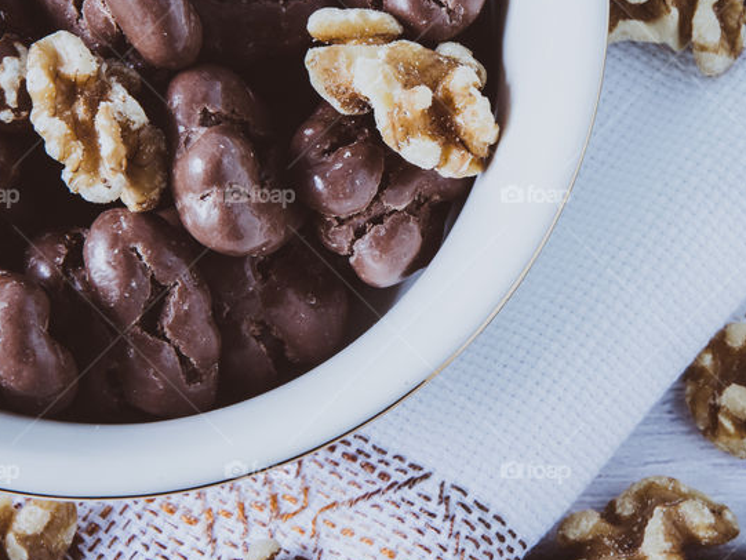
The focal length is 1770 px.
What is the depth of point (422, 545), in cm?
26.3
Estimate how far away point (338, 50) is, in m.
0.22
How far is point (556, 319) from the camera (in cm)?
26.5
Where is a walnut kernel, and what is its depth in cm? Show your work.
Position in the image: (406, 90)
Edge pixels: (309, 21), (490, 151)
Size in the image = sqrt((490 - 309)**2 + (151 - 21)**2) = 223 px
Actual size ~ 2.8 cm
Depth = focal length * actual size / size in the image = 1770 * 2.8 / 223 = 22.2 cm
